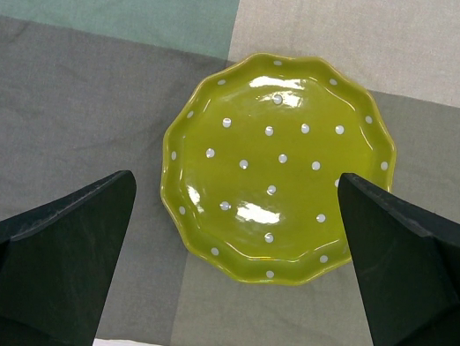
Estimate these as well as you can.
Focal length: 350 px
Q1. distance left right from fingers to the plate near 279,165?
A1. Close to 31 mm to the right.

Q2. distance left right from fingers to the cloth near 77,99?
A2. Close to 137 mm to the left.

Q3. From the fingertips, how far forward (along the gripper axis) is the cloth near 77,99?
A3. 122 mm in the pointing direction.

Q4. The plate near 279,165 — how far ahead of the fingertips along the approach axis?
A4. About 88 mm, forward only.

